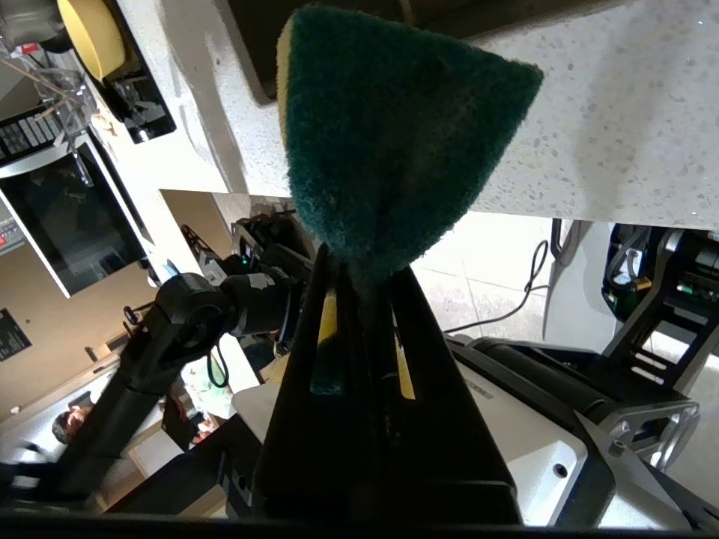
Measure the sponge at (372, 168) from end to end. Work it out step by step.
Physical size ~ 4.6 cm
Endpoints: (341, 259), (420, 31)
Size in the image = sqrt((420 - 341)**2 + (259 - 31)**2) = 241 px
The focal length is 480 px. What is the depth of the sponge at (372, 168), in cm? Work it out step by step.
Distance from the camera = focal length * physical size / size in the image = 480 * 4.6 / 241 = 9.2 cm
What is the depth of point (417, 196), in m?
0.095
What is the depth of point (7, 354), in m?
2.959
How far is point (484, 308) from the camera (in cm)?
159.7
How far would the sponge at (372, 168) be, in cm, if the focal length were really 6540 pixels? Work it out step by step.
Distance from the camera = focal length * physical size / size in the image = 6540 * 4.6 / 241 = 124.8 cm
